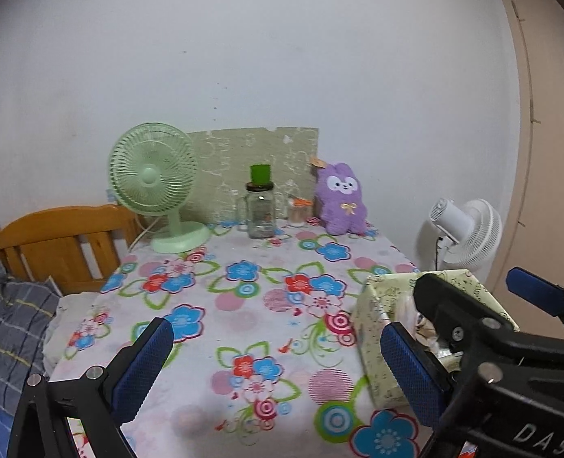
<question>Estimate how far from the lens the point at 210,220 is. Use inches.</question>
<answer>about 30.1 inches</answer>
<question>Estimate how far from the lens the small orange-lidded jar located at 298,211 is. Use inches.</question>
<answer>about 27.8 inches</answer>
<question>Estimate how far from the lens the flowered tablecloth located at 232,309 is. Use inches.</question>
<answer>about 15.8 inches</answer>
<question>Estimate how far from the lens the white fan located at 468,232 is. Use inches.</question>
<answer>about 26.9 inches</answer>
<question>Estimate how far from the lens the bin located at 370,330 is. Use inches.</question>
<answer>about 10.8 inches</answer>
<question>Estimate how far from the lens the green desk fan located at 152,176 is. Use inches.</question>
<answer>about 18.2 inches</answer>
